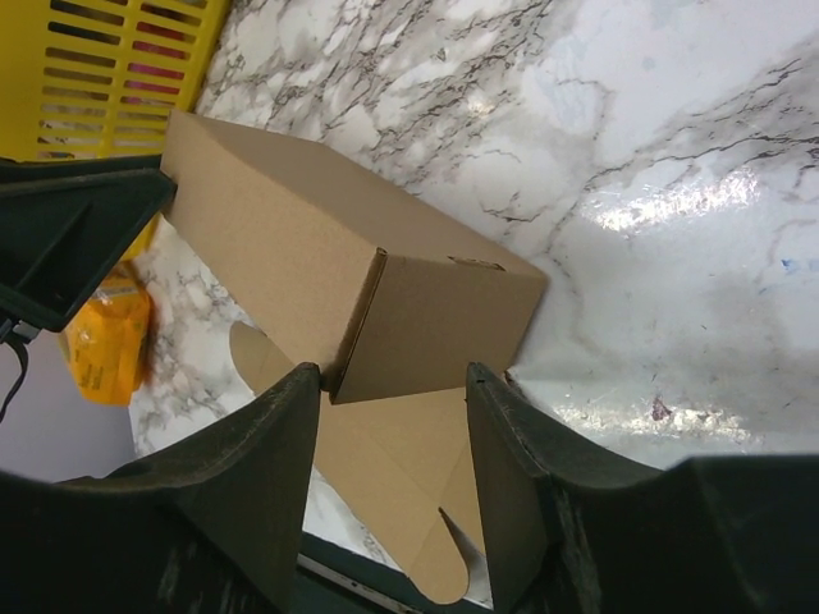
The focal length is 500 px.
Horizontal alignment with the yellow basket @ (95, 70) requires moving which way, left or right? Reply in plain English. Left, as far as I can tell.
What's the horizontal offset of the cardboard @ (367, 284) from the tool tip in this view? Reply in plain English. Close to 6 millimetres left.
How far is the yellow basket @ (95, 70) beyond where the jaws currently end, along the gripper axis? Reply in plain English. 273 millimetres more.
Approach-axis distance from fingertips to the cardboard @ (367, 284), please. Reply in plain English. About 15 millimetres, forward only.
